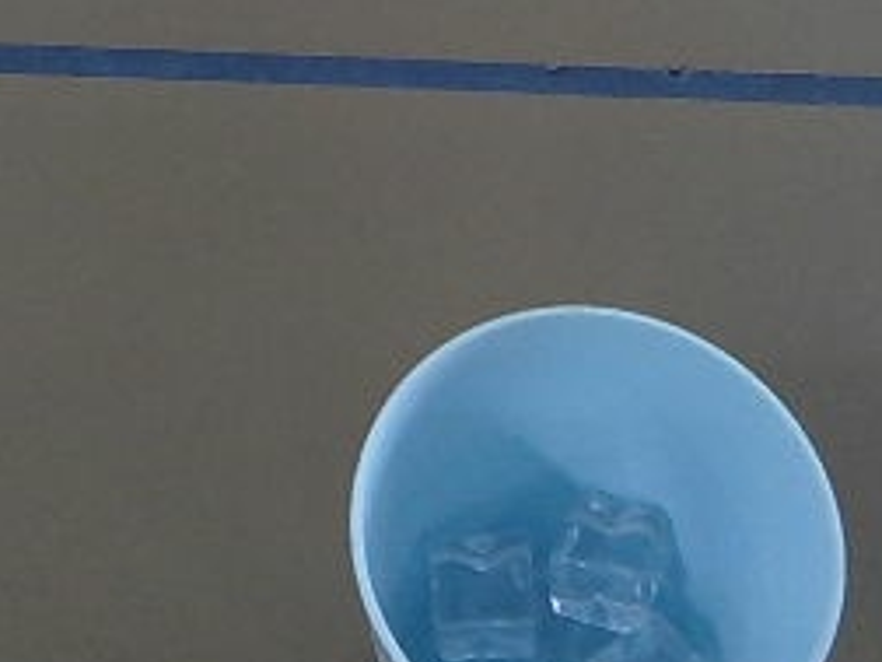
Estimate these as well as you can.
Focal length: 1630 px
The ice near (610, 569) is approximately 2.2 centimeters in width.
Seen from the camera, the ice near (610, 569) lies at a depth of 30.5 centimeters.
